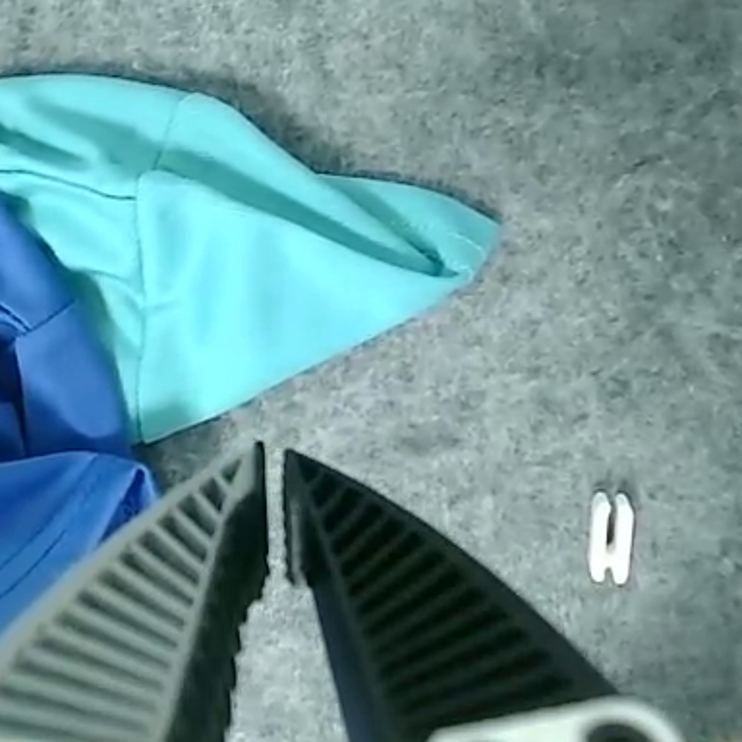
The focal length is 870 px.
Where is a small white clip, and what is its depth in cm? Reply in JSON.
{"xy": [611, 545], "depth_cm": 22.9}
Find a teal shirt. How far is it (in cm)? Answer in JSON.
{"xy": [225, 265], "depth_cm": 20.8}
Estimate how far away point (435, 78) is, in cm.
21.6
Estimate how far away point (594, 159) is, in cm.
21.5
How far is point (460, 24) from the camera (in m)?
0.213
